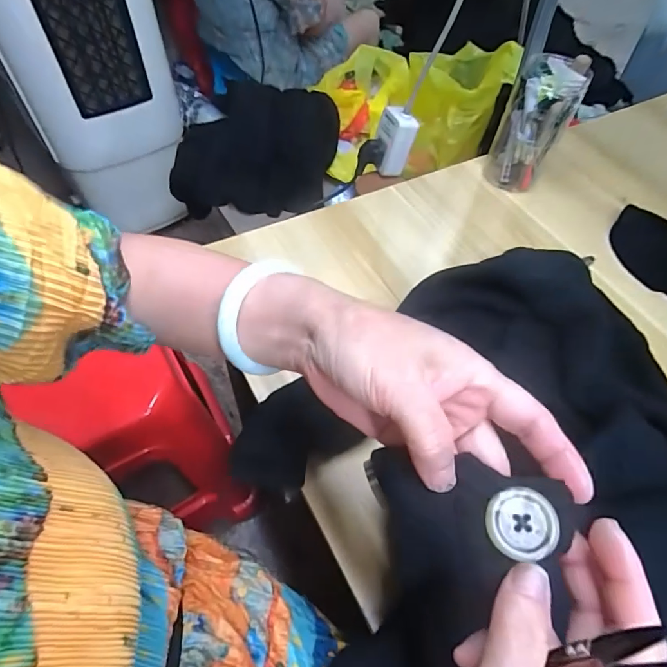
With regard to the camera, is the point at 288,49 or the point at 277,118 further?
the point at 288,49

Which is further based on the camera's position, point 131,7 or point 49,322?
point 131,7

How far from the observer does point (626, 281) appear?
551 millimetres

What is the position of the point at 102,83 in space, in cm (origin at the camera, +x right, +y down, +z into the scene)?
(-54.8, -59.4, 104.1)

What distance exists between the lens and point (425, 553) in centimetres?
34.8

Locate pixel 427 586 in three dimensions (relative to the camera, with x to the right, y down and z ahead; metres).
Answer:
(0.072, 0.194, 0.337)

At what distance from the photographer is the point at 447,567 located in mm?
338

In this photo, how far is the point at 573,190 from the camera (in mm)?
659

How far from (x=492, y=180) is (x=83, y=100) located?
986mm

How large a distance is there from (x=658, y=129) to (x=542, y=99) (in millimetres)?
324

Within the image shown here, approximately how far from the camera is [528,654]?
15.4 centimetres

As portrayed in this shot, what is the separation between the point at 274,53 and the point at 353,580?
158.2 centimetres

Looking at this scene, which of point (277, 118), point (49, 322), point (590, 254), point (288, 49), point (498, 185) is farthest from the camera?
point (288, 49)

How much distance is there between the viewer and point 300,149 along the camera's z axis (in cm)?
88.1

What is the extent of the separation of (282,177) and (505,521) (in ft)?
2.694

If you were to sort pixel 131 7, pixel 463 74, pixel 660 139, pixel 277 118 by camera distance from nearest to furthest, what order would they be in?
1. pixel 660 139
2. pixel 463 74
3. pixel 277 118
4. pixel 131 7

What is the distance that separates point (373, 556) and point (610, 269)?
462 mm

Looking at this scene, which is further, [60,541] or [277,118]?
[277,118]

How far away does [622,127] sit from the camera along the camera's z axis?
2.396 feet

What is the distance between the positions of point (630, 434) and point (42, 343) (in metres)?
0.399

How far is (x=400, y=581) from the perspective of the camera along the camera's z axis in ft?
1.136

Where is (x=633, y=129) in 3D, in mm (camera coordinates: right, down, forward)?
(497, -338, 726)

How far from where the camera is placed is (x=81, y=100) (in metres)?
1.051
